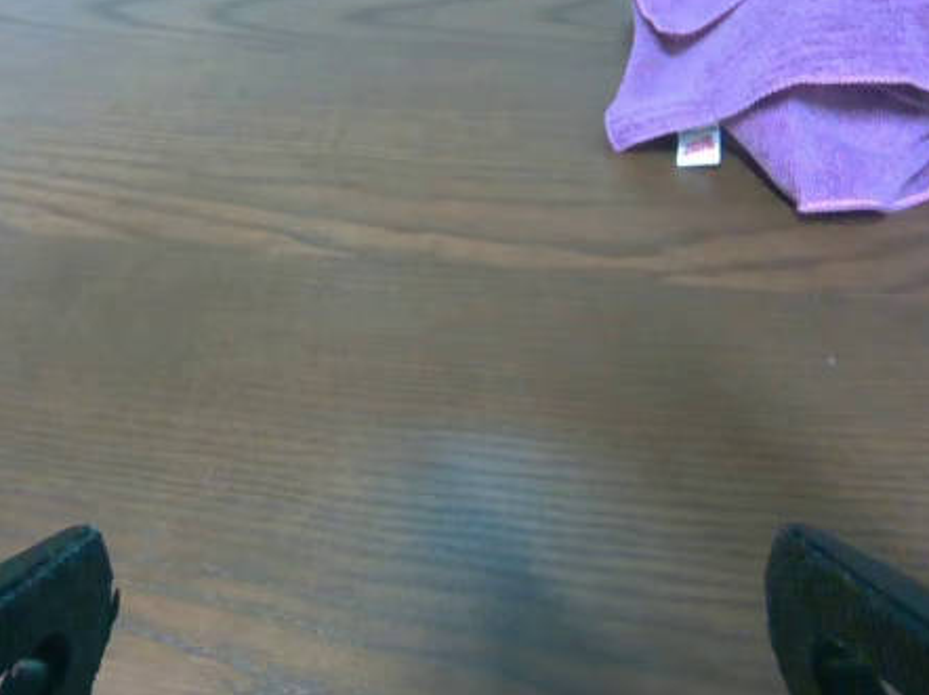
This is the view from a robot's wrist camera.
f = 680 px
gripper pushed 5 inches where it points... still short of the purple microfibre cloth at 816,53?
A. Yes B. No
A.
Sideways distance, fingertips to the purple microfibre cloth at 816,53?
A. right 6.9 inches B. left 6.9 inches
A.
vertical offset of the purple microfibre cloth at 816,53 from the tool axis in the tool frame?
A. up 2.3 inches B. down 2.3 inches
A.
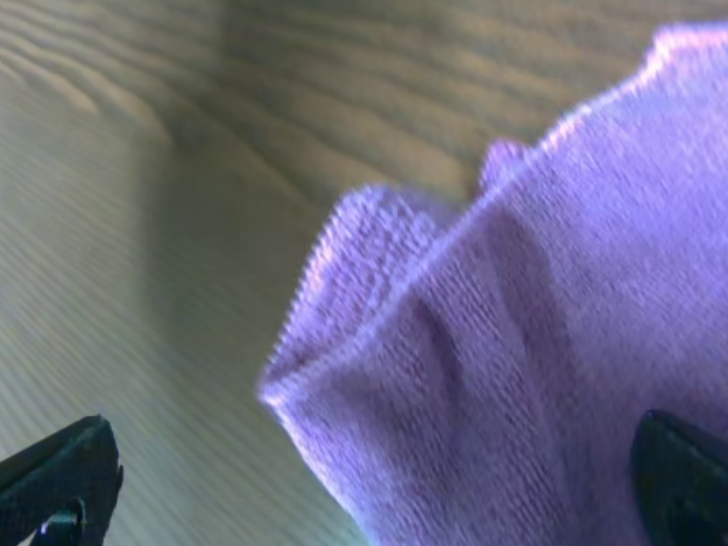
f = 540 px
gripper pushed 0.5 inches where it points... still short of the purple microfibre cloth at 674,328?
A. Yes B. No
A.
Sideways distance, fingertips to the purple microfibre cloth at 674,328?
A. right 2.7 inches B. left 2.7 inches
A.
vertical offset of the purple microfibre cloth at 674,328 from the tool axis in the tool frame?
Up 0.4 inches.
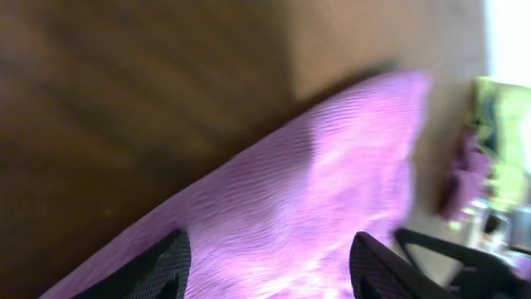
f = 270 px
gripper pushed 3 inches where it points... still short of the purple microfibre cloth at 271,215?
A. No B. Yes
A.
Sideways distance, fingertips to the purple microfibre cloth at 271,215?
Right 0.1 inches.
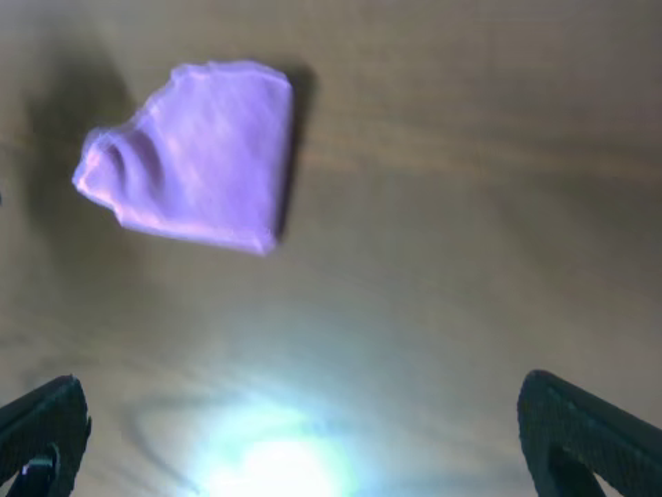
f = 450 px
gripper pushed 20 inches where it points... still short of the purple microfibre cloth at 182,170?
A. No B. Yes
A.
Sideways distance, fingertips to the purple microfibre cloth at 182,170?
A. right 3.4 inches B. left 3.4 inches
B.
